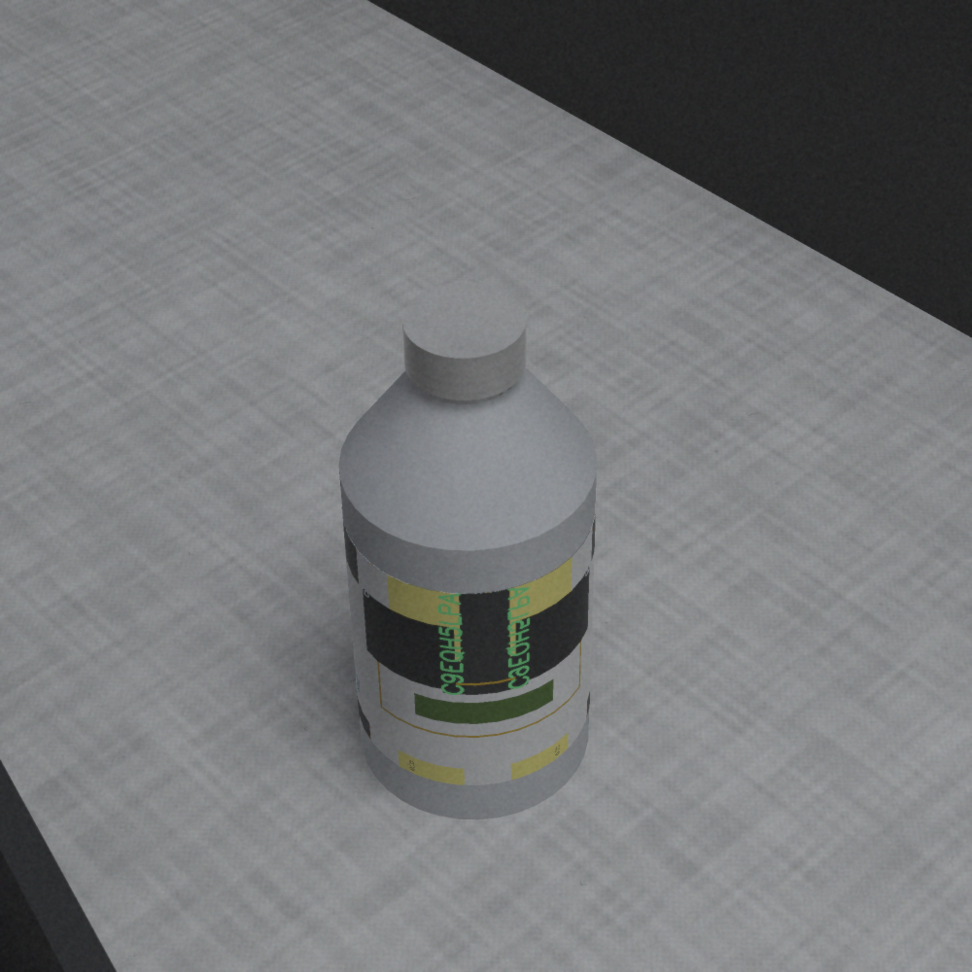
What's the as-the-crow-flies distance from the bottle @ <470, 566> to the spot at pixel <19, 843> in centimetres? Close to 13.7 centimeters.
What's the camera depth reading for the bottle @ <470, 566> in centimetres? I'd say 51.5 centimeters.
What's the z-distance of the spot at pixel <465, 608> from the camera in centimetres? Roughly 52.5 centimeters from the viewpoint.
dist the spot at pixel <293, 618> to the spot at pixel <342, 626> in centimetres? My estimate is 1.6 centimeters.
